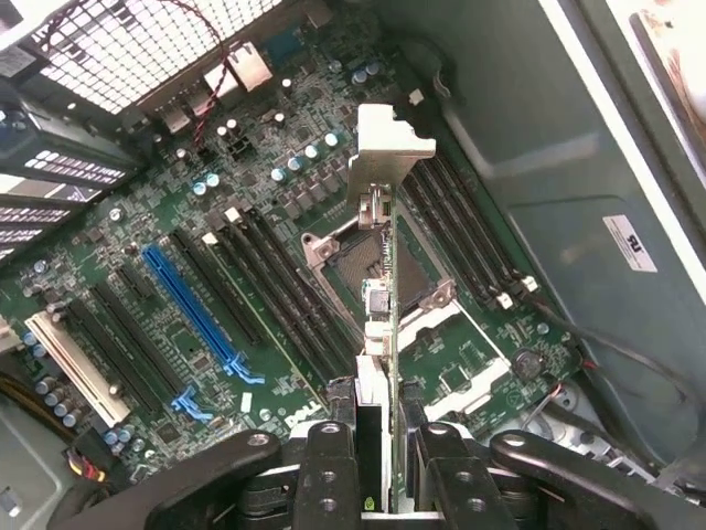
Depth ordering question: point (641, 234) in front of point (410, 63) relative to the camera? Reply YES or NO. Answer: YES
Distance of point (541, 298) from the lens? Answer: 11.3 inches
Measure point (541, 298) to point (333, 232), straight line. Answer: 5.7 inches
i need the depth for point (333, 232) Answer: 11.3 inches
Camera-to-point (302, 66) range? Answer: 11.0 inches
Point (278, 421) — depth? Answer: 11.8 inches
